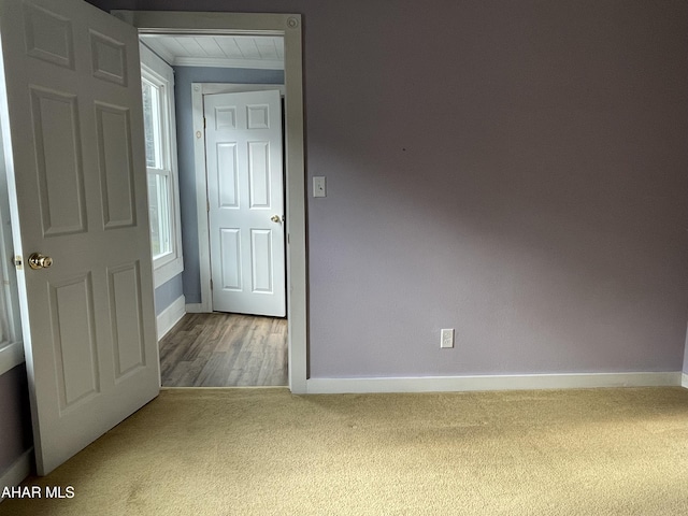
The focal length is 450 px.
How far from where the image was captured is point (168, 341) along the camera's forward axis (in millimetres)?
3457

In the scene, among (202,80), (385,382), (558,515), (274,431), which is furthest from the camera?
(202,80)

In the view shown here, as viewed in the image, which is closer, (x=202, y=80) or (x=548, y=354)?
(x=548, y=354)

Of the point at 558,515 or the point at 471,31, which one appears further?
the point at 471,31

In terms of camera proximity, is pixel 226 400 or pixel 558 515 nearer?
pixel 558 515

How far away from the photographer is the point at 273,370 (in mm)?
2916

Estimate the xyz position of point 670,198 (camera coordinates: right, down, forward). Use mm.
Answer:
(1838, -336, 2531)

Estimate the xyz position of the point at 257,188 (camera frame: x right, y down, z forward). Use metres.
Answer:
(-0.77, -0.62, 3.99)

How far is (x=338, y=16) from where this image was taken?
2.29 m

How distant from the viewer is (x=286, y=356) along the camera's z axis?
3.15m

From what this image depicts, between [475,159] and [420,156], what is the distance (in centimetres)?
30

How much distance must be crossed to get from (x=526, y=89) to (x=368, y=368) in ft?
5.74

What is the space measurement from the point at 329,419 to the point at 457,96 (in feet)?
5.95

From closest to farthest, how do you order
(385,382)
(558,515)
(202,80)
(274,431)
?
1. (558,515)
2. (274,431)
3. (385,382)
4. (202,80)

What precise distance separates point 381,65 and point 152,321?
1833mm

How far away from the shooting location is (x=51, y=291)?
1811 millimetres

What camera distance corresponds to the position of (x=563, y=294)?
258cm

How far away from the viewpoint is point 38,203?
1.73 metres

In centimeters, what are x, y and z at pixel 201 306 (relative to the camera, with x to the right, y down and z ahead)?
(-134, 46, 422)

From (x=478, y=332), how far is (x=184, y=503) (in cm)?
171

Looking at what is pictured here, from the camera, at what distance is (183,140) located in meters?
4.02

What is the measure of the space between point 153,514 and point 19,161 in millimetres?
1380

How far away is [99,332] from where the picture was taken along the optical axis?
81.4 inches
